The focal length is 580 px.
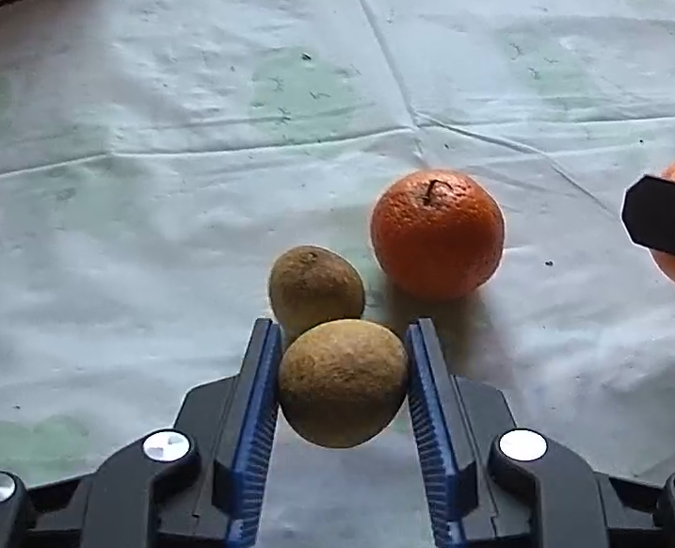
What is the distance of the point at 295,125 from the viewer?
22.0cm

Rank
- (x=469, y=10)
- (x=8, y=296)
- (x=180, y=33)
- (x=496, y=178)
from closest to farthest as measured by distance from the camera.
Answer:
1. (x=8, y=296)
2. (x=496, y=178)
3. (x=180, y=33)
4. (x=469, y=10)

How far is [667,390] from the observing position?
155mm

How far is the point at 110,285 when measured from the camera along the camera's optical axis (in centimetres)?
16.9

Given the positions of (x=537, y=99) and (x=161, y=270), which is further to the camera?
(x=537, y=99)

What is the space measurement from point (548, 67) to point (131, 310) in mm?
219

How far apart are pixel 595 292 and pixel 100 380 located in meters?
0.154

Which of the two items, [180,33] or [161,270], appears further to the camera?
[180,33]

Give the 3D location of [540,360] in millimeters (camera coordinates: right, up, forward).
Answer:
(59, -26, 162)

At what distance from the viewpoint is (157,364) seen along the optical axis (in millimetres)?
155

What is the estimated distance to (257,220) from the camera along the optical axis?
0.623ft

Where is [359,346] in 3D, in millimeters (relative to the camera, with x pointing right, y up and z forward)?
(4, -14, 112)

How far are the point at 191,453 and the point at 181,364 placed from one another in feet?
0.265

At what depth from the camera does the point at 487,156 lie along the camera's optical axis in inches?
8.39

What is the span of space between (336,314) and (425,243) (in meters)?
0.030

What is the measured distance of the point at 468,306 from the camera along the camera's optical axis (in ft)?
0.567

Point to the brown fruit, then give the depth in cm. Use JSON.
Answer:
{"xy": [344, 382], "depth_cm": 10.8}

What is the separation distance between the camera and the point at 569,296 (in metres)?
0.176
